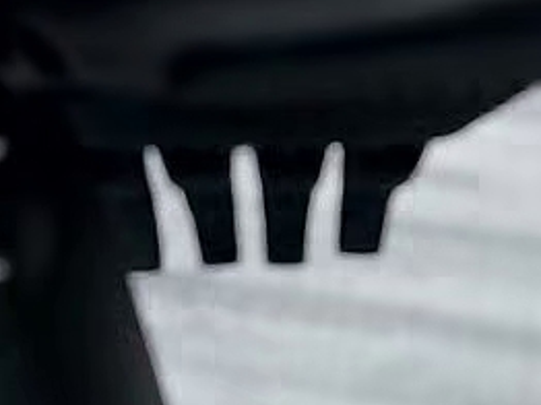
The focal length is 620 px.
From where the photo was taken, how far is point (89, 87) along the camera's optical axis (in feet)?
0.215

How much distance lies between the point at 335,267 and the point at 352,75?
0.661 m

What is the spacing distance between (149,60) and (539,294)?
0.691m

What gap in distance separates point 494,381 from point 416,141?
0.614m

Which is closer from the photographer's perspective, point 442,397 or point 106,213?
point 106,213

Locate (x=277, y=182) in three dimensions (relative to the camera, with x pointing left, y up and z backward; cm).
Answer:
(-0.2, 0.4, -12.9)

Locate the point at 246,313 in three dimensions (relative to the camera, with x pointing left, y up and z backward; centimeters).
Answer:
(2.7, -12.8, -70.5)

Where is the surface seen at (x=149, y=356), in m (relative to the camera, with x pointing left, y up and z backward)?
(0.016, -0.020, -0.080)

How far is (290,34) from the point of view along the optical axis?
63mm

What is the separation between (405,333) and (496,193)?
211mm

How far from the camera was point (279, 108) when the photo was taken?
0.239 feet

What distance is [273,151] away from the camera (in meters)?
0.118

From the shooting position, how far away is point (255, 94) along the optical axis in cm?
6.9

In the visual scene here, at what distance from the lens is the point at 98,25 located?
0.060 meters

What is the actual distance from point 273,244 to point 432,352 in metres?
0.549

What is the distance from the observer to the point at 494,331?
65.6 cm

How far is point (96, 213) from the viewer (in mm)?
69

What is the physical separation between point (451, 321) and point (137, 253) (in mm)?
597

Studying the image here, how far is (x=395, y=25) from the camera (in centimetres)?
6.4
